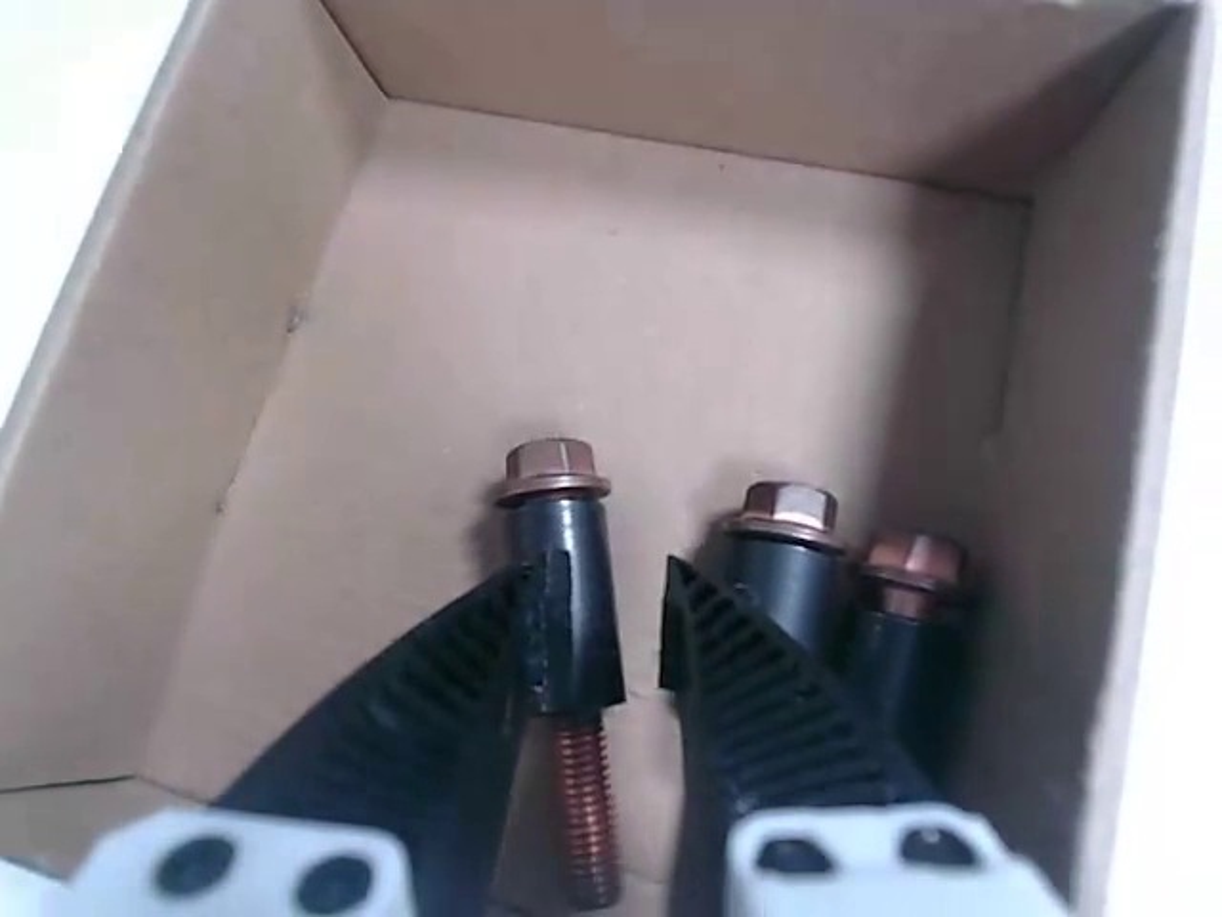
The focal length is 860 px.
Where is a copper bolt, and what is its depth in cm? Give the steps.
Location: (919, 568)
Edges: (864, 562), (957, 585)
Size in the image = sqrt((957 - 864)^2 + (585 - 562)^2) = 96 px
True size ≈ 1.4 cm
Distance = focal length * true size / size in the image = 860 * 1.4 / 96 = 12.5 cm
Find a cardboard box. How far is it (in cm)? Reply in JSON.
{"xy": [860, 249], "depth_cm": 16.9}
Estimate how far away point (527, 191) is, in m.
0.18
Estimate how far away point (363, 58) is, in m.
0.18
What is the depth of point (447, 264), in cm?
18.0
